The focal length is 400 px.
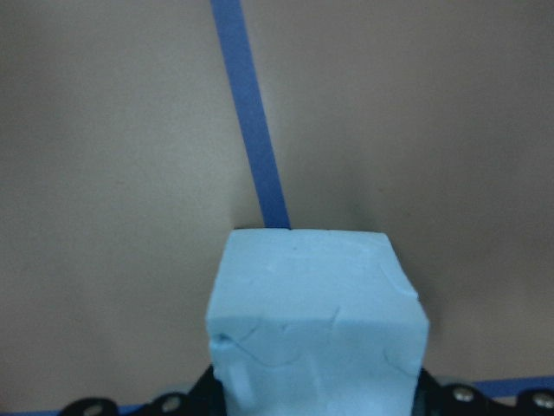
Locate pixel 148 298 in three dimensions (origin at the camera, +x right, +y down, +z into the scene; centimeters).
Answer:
(-5.9, 4.1, 18.3)

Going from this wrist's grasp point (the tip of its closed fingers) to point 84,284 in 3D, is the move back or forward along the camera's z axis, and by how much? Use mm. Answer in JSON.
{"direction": "forward", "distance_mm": 25}

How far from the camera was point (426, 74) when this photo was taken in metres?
0.14

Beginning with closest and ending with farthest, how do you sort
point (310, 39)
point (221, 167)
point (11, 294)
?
point (310, 39)
point (221, 167)
point (11, 294)

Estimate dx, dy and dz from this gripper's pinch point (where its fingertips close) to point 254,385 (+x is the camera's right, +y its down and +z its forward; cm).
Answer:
(-1.9, -0.6, -4.3)

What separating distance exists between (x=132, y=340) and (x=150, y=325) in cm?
1.4

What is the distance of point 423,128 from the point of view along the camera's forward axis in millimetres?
141

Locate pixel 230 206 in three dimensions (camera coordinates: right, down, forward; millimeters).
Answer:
(-19, -1, 161)

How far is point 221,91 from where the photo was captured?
0.14 meters

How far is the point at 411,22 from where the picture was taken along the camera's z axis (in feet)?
0.42

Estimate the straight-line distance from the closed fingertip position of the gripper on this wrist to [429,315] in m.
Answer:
0.05

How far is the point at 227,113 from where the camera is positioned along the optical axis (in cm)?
14.8

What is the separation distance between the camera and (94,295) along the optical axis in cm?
18.6

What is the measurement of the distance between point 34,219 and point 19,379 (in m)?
0.10

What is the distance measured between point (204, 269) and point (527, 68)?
0.460 ft

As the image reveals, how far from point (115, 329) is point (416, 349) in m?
0.14

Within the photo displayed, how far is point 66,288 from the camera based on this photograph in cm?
18.7

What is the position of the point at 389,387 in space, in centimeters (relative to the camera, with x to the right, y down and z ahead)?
(3.2, 5.2, 11.5)

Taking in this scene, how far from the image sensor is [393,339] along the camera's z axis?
108 mm

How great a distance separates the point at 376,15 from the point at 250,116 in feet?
0.18

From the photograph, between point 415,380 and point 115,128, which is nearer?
point 415,380

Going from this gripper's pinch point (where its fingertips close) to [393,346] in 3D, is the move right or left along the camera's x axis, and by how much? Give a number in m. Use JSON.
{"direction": "right", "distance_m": 0.019}

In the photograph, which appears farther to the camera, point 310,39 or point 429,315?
point 429,315

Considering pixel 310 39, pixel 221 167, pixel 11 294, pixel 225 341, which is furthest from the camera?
pixel 11 294

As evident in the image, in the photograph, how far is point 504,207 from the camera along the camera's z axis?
147 millimetres

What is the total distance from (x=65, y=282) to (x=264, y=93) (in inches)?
5.01

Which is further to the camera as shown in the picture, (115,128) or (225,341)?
(115,128)
